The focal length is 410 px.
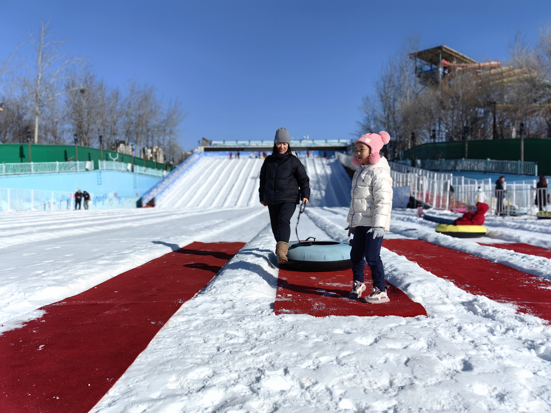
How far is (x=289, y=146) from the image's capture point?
15.5 feet

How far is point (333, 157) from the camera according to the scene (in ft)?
156

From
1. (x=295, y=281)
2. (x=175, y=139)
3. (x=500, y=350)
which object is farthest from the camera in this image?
(x=175, y=139)

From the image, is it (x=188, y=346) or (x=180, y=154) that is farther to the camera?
(x=180, y=154)

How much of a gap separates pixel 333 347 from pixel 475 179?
16275 millimetres

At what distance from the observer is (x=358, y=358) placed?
213 centimetres

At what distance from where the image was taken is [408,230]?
9.48 meters

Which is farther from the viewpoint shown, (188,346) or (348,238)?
(348,238)

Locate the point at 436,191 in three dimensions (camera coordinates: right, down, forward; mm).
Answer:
(6996, -663, 17844)

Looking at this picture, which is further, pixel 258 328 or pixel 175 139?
pixel 175 139

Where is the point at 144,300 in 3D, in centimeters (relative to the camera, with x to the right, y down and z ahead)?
(-109, 78, 340)

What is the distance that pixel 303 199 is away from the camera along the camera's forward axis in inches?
180

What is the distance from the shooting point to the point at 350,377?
1927 mm

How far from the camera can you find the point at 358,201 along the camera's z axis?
338 cm

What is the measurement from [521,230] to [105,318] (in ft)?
31.6

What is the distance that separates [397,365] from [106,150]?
1583 inches

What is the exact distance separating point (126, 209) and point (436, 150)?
1055 inches

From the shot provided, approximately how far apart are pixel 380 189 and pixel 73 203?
2747 cm

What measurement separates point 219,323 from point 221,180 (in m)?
35.7

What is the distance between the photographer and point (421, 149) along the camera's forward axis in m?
39.4

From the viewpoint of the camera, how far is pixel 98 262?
4.93 m

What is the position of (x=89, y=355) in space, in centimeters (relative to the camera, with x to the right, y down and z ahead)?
(-103, 82, 226)

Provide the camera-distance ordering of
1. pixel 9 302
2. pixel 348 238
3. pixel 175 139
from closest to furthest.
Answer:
pixel 9 302 → pixel 348 238 → pixel 175 139
